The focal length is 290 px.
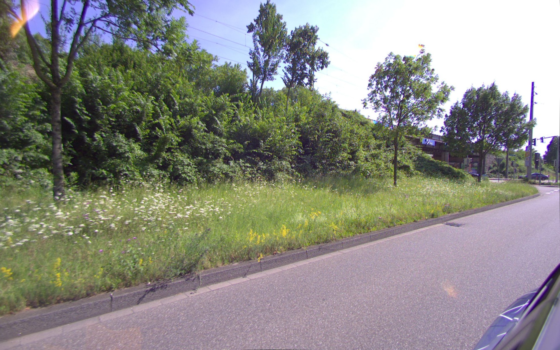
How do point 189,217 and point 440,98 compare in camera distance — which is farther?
point 440,98

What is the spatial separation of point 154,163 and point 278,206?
503 centimetres

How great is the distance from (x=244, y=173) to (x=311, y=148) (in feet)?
15.7

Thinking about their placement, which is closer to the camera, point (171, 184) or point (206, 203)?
point (206, 203)

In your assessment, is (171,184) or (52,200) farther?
(171,184)

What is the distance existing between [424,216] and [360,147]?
1185 cm

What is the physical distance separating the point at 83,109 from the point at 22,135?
2193mm

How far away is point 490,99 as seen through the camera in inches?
933

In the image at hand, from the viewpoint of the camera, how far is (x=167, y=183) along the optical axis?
9680 mm

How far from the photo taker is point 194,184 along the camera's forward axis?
8777mm

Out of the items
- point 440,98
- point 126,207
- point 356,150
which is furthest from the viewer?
point 356,150

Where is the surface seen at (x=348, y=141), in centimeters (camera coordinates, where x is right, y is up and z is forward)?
(480, 192, 1933)

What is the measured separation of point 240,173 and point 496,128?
74.0 feet

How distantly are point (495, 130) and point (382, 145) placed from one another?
8841 mm

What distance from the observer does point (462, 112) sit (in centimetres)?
2513

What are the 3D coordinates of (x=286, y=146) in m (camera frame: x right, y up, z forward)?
(0.48, 1.09, 13.29)

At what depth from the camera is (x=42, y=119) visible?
8874mm

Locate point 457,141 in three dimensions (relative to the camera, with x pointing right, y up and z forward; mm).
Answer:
(15463, 2496, 24725)

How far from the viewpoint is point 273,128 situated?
13185mm

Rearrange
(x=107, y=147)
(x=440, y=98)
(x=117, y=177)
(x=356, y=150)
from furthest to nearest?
(x=356, y=150)
(x=440, y=98)
(x=107, y=147)
(x=117, y=177)

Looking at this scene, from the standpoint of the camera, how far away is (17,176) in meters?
7.65

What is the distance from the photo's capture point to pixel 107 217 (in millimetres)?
5277

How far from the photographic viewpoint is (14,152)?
759 cm
